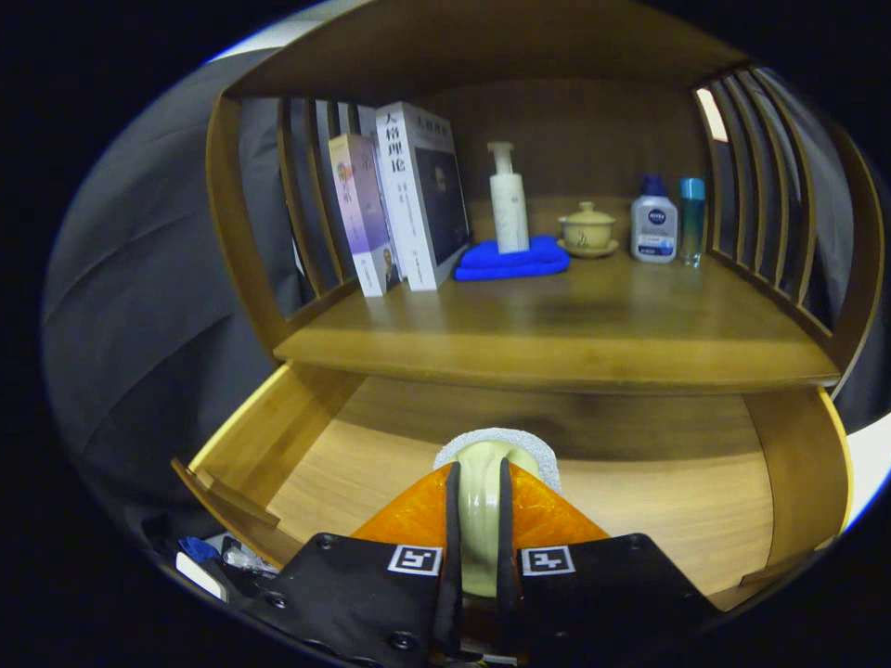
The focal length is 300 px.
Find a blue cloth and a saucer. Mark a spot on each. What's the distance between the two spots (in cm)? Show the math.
Blue cloth: pixel (543, 261), depth ≈ 34.3 cm
Saucer: pixel (610, 249), depth ≈ 37.4 cm
Gap across the image ≈ 10.8 cm
Depth gap = 37.4 - 34.3 = 3.1 cm
Distance = √(gap across the image² + depth gap²) = √(10.8² + 3.1²) = 11.2 cm
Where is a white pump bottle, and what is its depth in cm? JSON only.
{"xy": [506, 186], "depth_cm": 33.8}
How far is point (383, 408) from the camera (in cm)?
32.4
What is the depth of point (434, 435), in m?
0.281
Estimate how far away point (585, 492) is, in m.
0.206
